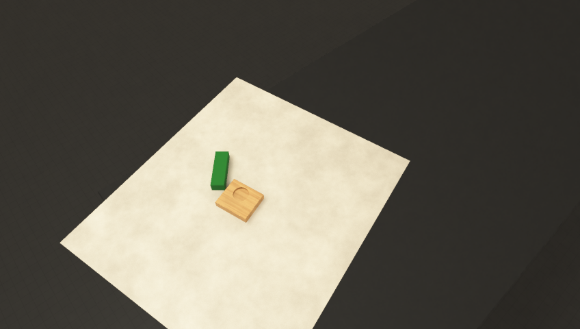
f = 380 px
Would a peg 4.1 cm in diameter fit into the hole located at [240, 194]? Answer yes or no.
No.
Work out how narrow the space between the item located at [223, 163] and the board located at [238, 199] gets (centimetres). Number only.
0.4
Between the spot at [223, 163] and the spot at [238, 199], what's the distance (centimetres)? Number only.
7.4
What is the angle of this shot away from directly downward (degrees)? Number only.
35
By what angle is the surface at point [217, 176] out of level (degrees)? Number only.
0
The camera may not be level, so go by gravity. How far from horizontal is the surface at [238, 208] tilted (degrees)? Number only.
0
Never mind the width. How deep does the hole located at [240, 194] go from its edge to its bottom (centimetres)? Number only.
0.5
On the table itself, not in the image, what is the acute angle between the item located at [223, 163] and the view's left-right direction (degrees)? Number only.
89
